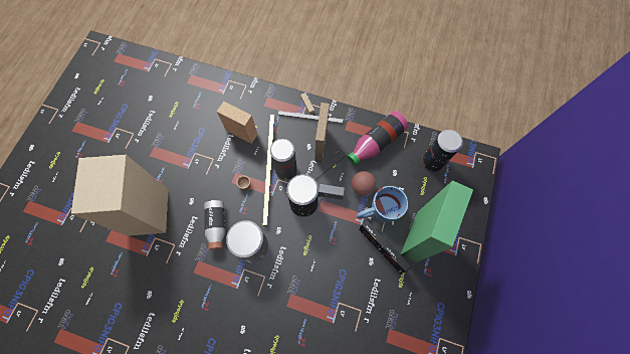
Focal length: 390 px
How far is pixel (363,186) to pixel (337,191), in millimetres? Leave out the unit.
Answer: 61
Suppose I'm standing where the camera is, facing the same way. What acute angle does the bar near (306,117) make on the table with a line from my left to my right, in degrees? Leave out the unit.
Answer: 8
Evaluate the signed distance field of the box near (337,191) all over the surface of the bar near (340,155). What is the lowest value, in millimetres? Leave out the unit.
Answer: 22
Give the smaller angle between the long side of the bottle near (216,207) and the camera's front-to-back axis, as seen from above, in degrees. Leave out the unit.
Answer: 8
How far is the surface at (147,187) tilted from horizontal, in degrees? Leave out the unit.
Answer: 90
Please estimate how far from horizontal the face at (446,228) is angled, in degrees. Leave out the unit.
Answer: 0
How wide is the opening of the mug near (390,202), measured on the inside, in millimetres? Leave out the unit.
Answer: 70
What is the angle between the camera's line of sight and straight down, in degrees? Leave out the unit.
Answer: 18
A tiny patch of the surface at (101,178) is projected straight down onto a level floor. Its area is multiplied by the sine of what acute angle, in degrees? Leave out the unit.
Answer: 90
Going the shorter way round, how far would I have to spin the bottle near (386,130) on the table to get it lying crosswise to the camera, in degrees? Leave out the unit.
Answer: 41
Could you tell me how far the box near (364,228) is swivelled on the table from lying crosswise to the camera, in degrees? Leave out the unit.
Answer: 48
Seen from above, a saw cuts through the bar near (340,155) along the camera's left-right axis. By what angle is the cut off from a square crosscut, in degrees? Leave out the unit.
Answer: 50
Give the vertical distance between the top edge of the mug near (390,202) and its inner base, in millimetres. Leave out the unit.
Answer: 62
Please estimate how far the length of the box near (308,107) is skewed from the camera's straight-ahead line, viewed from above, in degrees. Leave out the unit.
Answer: 26
